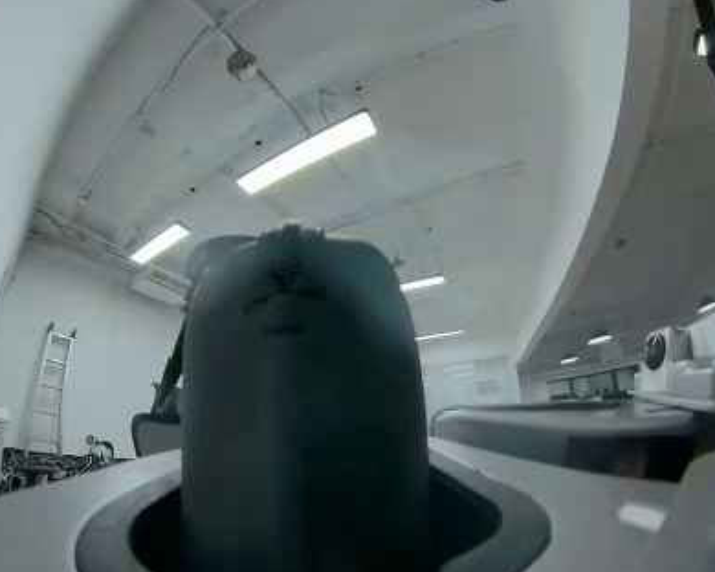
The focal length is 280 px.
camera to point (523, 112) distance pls About 2.16 m.
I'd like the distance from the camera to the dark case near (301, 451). About 0.06 m.
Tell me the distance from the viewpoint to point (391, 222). About 3.61 m.
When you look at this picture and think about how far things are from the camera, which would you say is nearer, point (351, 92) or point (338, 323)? Point (338, 323).
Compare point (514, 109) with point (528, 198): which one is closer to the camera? Point (514, 109).
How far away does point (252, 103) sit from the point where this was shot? About 2.01 m.
